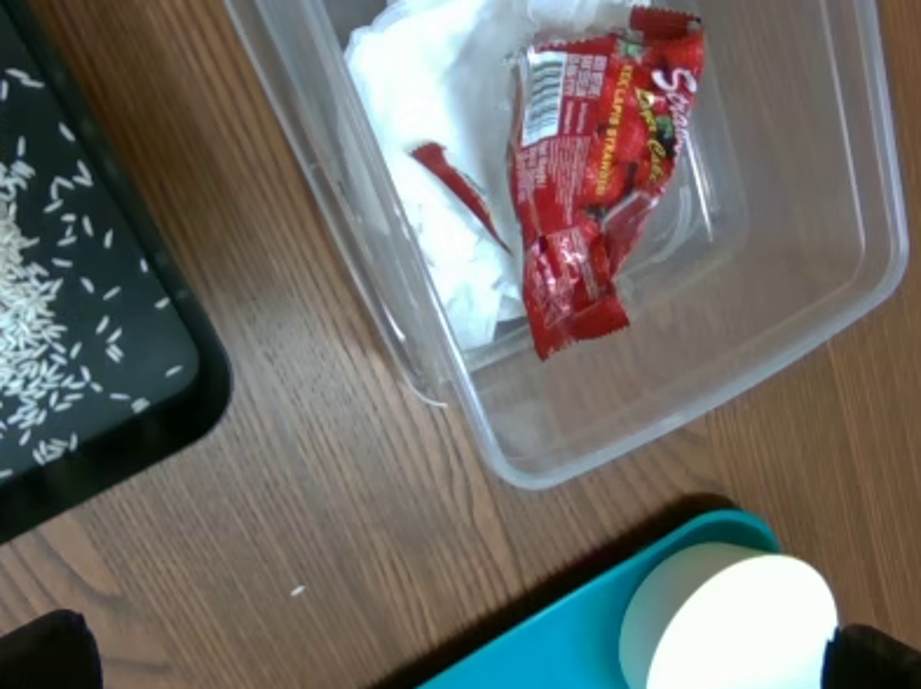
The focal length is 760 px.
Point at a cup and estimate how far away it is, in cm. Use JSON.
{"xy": [727, 629], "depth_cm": 38.0}
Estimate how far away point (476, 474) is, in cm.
36.0
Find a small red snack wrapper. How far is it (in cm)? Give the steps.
Position in the image: (608, 87)
Endpoints: (581, 338), (614, 33)
Apparent span = √((614 − 581)² + (338 − 33)²) = 307 px
Real span ≈ 11.3 cm
Distance from the camera = focal length × real span ÷ apparent span = 760 × 11.3 ÷ 307 = 28.0 cm
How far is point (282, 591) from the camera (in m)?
0.339
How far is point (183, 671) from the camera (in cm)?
33.0
